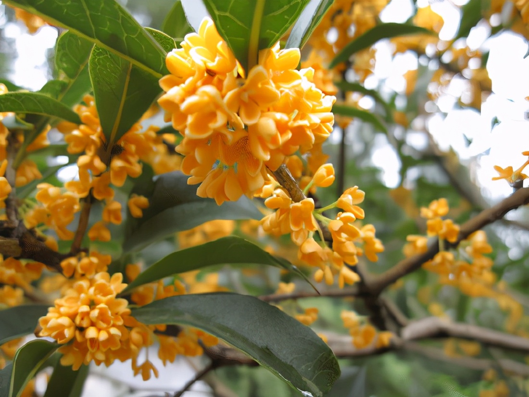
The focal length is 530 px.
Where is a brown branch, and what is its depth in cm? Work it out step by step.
Pixel: (11, 178)
Opposite edges: (11, 130), (12, 225)
Apparent size = √((12 - 11)² + (225 - 130)²) = 95 px
Real size ≈ 3.4 cm
Depth = focal length × real size / apparent size = 530 × 3.4 / 95 = 19.0 cm
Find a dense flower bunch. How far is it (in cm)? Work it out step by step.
Pixel: (239, 113)
Opposite edges: (164, 77), (312, 148)
Apparent size = √((312 - 164)² + (148 - 77)²) = 164 px
Real size ≈ 4.2 cm
Depth = focal length × real size / apparent size = 530 × 4.2 / 164 = 13.6 cm
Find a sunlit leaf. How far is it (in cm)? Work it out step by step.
Pixel: (207, 258)
Opposite edges: (122, 292), (287, 261)
Apparent size = √((287 - 122)² + (292 - 261)²) = 168 px
Real size ≈ 5.7 cm
Depth = focal length × real size / apparent size = 530 × 5.7 / 168 = 18.0 cm
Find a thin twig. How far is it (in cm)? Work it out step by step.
Pixel: (81, 225)
Opposite edges: (73, 254), (90, 193)
Apparent size = √((90 - 73)² + (254 - 193)²) = 63 px
Real size ≈ 2.3 cm
Depth = focal length × real size / apparent size = 530 × 2.3 / 63 = 19.3 cm
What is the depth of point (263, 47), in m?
0.14
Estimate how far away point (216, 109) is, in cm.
12.9
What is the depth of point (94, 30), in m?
0.15
